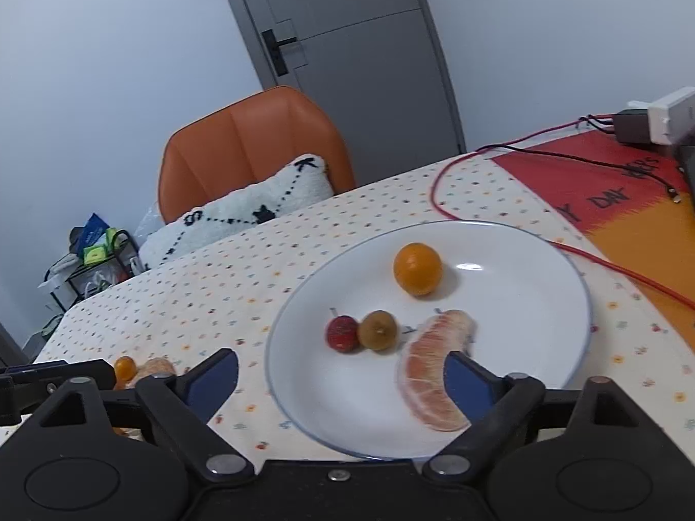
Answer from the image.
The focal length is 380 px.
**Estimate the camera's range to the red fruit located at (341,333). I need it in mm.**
About 256 millimetres.

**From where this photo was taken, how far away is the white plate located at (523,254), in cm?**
Its depth is about 24.8 centimetres.

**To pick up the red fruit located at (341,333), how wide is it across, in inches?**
About 0.9 inches across.

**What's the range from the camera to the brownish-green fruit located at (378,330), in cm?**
Its depth is about 24.3 centimetres.

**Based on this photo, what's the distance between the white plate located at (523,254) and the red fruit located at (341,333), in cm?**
Looks like 14.0 centimetres.

